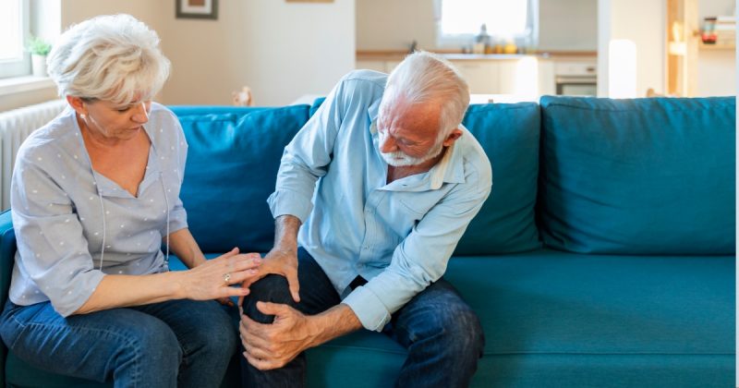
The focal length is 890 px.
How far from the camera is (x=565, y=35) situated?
27.5 feet

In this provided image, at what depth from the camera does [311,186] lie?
2225 millimetres

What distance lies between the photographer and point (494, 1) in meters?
8.34

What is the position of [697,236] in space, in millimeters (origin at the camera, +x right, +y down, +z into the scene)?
(943, 121, 2564)

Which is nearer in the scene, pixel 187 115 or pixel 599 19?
pixel 187 115

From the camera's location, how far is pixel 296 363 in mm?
1912

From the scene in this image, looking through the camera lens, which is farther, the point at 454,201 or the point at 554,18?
the point at 554,18

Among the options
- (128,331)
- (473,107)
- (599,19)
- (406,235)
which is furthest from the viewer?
(599,19)

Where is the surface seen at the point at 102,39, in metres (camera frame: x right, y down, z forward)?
(-0.53, -0.31, 1.79)

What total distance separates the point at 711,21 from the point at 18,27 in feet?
13.7

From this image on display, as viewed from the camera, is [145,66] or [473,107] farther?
[473,107]

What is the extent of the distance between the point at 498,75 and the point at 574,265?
5690mm

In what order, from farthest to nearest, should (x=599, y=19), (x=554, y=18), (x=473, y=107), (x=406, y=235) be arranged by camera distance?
(x=554, y=18) → (x=599, y=19) → (x=473, y=107) → (x=406, y=235)

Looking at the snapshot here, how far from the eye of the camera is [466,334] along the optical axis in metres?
1.88

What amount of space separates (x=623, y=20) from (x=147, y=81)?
16.1ft

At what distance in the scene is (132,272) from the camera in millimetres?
2027

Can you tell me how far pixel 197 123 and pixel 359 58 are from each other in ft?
18.2

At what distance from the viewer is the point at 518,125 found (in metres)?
2.57

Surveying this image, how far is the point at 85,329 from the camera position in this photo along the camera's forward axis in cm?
182

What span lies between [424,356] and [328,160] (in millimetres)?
581

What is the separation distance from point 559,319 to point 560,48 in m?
6.65

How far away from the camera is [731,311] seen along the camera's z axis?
215cm

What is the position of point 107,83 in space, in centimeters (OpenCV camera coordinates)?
(-52, -22, 177)
